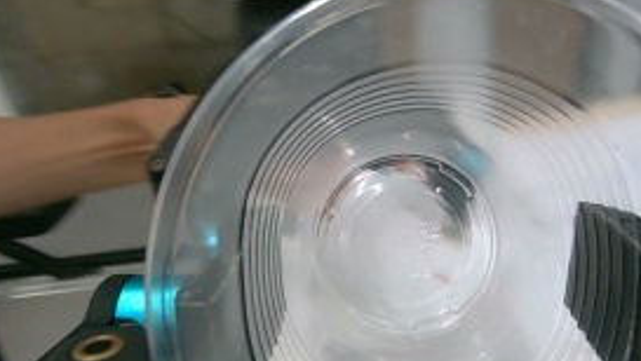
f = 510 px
depth of the spot at [19, 19] Close to 2.19 m.
Need depth of the spot at [419, 240] from the camera. That's 0.13 m.
What is the Euclidean distance between the spot at [419, 240] and the spot at [62, 10]? Best guess: 2.39 m.
Depth of the spot at [146, 41] minus depth of the spot at [414, 334]? The spot at [146, 41] sits 2.10 m further back.
